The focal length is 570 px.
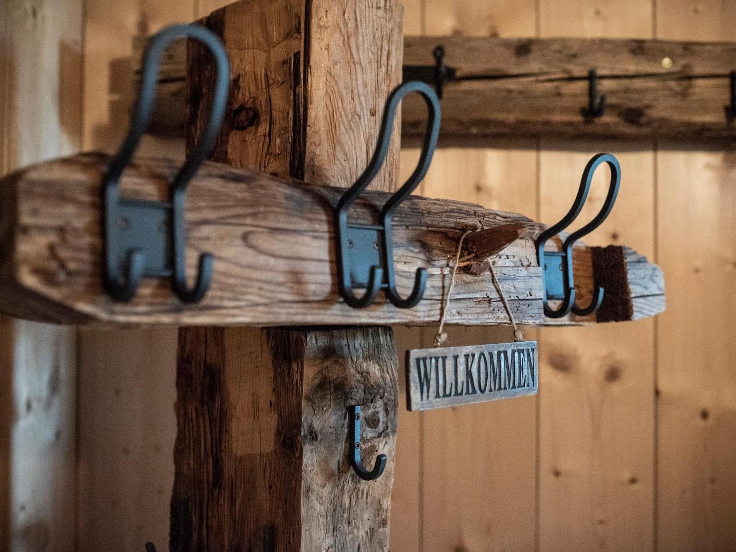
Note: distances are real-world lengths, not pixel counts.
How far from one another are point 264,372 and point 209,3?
2.62 feet

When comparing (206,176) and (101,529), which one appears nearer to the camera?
(206,176)

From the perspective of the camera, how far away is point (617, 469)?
1159mm

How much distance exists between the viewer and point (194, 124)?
2.34 ft

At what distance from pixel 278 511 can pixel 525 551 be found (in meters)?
0.73

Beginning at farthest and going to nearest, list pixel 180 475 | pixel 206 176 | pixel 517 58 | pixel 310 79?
pixel 517 58 > pixel 180 475 > pixel 310 79 > pixel 206 176

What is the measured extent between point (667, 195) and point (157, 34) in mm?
1105

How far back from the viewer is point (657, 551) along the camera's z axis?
3.80 ft

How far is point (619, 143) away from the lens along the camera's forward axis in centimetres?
116

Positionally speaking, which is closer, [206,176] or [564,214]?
[206,176]

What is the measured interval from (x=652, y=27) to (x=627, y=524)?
1.03 metres

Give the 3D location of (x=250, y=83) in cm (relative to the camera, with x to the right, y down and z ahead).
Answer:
(-14, -22, 67)

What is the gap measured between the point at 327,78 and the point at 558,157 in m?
0.69

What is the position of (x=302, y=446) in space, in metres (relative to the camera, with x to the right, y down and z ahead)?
(-0.07, 0.18, 0.60)

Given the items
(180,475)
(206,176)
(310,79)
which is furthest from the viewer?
(180,475)

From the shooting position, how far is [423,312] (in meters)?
0.58

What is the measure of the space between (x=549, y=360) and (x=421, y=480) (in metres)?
0.36

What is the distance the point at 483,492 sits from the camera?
3.76 feet

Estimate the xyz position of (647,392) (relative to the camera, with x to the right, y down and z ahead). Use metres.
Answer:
(0.58, 0.24, 1.16)

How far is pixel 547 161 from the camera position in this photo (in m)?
1.16

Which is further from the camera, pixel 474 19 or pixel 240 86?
pixel 474 19

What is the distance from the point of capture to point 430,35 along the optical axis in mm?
1130

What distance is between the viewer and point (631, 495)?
1162 mm
